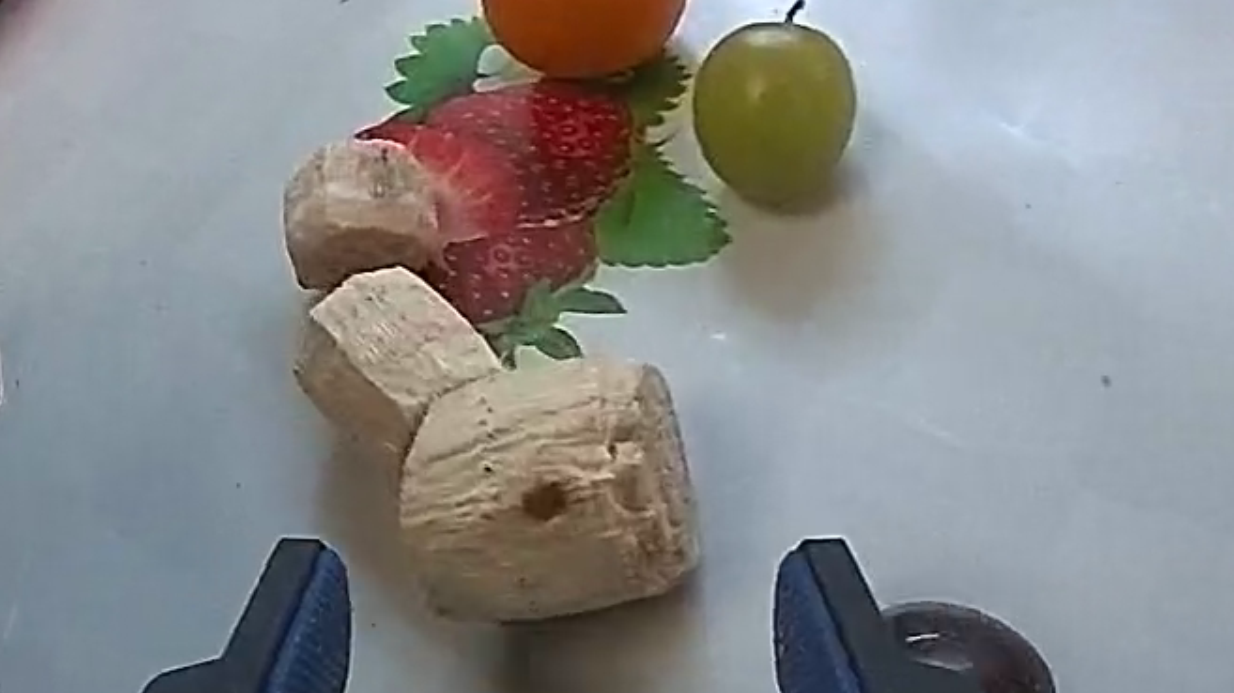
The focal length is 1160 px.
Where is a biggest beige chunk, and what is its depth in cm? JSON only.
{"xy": [545, 500], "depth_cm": 12.6}
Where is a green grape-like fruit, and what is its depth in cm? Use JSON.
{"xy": [774, 85], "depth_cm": 17.0}
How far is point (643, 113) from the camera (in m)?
0.201
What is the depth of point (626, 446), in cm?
12.9
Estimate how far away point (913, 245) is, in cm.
17.1
